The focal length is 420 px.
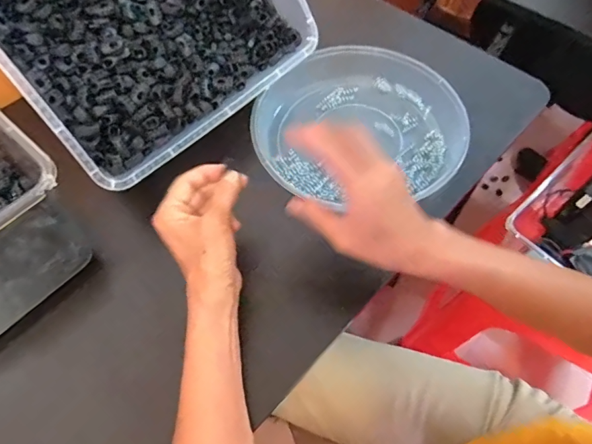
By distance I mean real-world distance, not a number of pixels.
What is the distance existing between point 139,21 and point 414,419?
0.538m

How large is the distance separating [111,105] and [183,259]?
181 millimetres

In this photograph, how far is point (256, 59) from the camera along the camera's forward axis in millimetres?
484

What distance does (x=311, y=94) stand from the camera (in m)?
0.530

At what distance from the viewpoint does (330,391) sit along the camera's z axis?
1.612 ft

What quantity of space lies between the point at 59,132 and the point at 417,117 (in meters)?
0.390

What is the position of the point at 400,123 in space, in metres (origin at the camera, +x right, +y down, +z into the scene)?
(0.127, -0.119, 0.511)

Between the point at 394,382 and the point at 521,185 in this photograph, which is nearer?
the point at 394,382

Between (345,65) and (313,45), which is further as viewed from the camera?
(345,65)

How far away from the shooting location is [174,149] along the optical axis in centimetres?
42.1

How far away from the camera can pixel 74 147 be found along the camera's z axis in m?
0.369

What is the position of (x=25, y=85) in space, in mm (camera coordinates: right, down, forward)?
(-218, -110, 339)

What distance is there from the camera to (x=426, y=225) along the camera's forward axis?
13.69 inches

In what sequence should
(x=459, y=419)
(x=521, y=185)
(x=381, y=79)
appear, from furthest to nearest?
(x=521, y=185) > (x=381, y=79) > (x=459, y=419)

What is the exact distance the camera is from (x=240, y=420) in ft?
1.053

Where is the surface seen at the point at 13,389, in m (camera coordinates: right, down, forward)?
(-0.306, 0.182, 0.456)

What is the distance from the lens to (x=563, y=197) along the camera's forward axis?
82.0 centimetres

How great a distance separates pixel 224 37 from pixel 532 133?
49.95 inches

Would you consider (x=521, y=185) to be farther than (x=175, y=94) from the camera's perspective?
Yes

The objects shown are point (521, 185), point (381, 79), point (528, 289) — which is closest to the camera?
point (528, 289)

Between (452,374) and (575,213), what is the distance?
0.425 m

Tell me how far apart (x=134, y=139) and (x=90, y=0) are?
157 millimetres

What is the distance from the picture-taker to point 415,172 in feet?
1.542
